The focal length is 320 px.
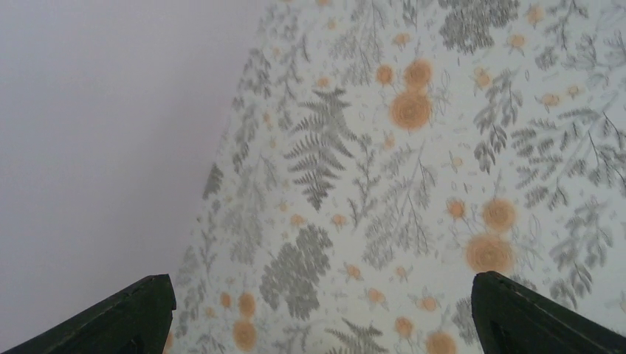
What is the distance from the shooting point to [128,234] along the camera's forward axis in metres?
0.410

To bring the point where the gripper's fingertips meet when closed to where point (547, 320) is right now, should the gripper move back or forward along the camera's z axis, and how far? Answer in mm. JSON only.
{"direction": "back", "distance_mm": 32}

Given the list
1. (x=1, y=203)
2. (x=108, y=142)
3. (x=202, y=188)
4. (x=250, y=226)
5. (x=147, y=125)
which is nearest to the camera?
(x=1, y=203)

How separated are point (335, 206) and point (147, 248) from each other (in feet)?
0.891

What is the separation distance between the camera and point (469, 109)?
333 mm

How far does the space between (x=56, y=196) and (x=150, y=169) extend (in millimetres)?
104

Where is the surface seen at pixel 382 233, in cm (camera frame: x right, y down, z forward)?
(7.7, 6.5, 36.3)

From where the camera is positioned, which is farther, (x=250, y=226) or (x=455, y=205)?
(x=250, y=226)

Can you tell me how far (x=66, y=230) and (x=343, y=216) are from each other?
1.008 feet

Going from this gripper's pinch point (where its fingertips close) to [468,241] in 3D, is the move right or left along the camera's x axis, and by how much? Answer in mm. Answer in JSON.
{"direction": "right", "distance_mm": 154}

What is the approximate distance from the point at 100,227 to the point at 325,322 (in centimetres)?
29.1

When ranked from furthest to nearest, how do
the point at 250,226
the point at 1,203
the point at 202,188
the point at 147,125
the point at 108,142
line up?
the point at 202,188 > the point at 250,226 > the point at 147,125 > the point at 108,142 > the point at 1,203

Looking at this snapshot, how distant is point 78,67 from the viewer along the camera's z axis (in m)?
0.303

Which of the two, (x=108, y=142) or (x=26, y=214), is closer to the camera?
(x=26, y=214)

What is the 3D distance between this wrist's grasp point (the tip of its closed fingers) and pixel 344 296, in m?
0.302

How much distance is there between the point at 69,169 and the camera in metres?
0.326

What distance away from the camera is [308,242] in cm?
40.5

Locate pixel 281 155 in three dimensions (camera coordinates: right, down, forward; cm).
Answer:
(-4.4, -2.8, 43.7)

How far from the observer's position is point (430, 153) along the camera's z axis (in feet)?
1.138

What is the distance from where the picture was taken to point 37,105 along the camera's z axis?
286 mm

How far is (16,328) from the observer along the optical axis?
0.334 m

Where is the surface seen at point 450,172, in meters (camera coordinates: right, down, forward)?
(0.144, -0.004, 0.336)

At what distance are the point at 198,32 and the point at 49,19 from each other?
0.159 metres

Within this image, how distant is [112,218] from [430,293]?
0.376 metres

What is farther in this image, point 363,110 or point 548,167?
point 363,110

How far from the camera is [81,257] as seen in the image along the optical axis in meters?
0.367

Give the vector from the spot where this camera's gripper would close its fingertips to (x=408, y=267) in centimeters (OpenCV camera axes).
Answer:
(10.0, 6.4, 25.0)
